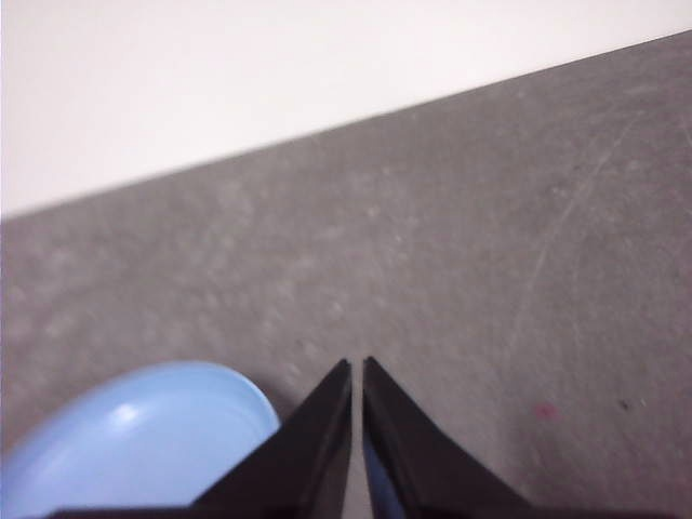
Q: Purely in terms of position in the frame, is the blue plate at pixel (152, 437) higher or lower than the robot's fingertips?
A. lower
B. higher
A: A
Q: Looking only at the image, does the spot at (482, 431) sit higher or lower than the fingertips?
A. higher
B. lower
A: B
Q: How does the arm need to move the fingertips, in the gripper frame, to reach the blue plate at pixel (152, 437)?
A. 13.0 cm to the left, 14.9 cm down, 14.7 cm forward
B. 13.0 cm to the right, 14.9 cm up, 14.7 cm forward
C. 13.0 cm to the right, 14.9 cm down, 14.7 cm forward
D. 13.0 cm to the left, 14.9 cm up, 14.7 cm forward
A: A
